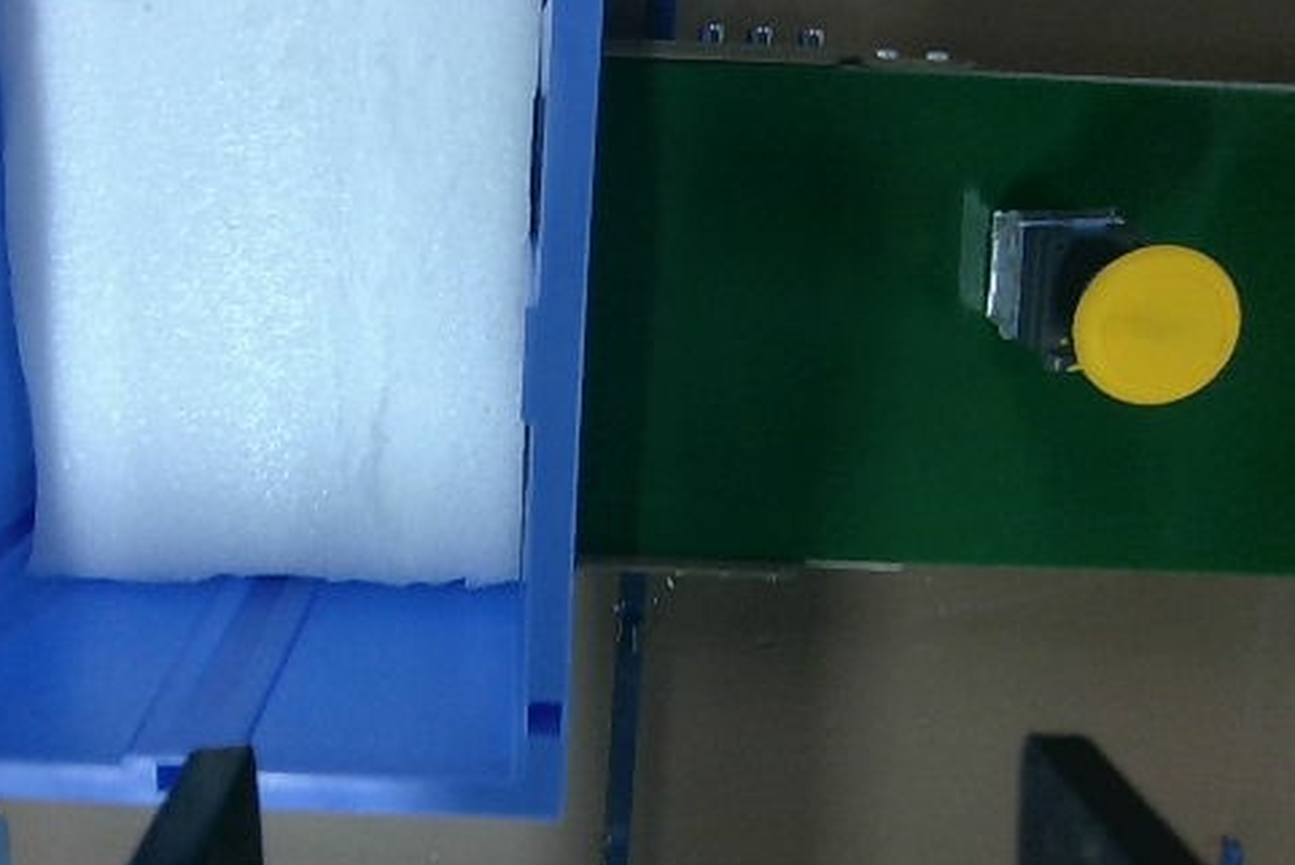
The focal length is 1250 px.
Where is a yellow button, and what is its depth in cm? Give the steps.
Position in the image: (1161, 311)
Endpoints: (1075, 324), (1239, 324)
Span in the image = 1239 - 1075 = 164 px
Physical span ≈ 3.8 cm
Depth = focal length × physical span / span in the image = 1250 × 3.8 / 164 = 29.0 cm
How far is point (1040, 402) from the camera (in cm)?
37.3
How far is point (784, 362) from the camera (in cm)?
37.0
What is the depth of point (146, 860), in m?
0.119
